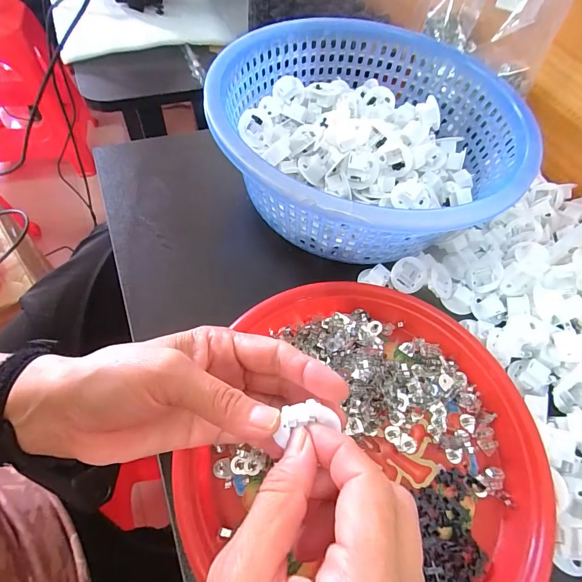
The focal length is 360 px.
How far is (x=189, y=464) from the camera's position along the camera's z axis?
233 millimetres

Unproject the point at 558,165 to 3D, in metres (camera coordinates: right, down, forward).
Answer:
(0.316, -0.148, 0.424)

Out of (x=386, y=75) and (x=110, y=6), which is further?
(x=110, y=6)

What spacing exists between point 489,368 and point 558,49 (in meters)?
0.36

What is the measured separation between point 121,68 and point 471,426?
0.58 meters

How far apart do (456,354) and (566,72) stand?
0.34 m

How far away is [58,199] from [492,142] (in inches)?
55.28

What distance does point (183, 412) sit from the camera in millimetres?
204

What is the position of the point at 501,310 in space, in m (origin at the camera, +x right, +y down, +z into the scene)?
(0.187, 0.017, 0.319)

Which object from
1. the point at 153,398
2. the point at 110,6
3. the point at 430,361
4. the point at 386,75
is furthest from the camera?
the point at 110,6

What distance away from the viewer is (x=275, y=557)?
0.421 ft

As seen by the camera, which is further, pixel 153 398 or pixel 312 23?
pixel 312 23

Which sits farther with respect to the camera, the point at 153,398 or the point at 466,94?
the point at 466,94

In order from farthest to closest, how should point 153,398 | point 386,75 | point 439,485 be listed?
point 386,75 > point 439,485 > point 153,398

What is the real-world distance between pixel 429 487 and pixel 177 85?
0.53 m

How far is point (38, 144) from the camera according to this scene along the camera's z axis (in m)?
1.18

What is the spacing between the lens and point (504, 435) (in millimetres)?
264

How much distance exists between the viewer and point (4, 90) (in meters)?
1.20

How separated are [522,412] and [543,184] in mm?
271

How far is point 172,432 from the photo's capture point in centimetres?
20.0

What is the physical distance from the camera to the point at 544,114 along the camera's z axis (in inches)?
16.36

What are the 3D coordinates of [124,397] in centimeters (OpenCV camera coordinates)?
(-7.8, 5.0, 16.7)

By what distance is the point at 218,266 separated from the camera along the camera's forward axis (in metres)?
0.34
